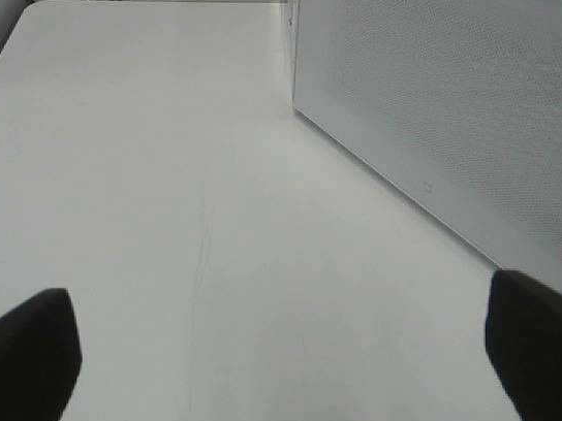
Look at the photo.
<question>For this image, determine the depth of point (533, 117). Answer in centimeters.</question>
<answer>31.6 centimeters.</answer>
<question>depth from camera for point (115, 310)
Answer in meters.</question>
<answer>0.391 meters.</answer>
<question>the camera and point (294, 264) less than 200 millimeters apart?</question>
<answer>No.</answer>
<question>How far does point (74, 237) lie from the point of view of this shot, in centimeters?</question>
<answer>43.2 centimeters.</answer>
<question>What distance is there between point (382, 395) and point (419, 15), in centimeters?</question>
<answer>26.1 centimeters.</answer>
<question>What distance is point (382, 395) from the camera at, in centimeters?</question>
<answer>35.4 centimeters.</answer>
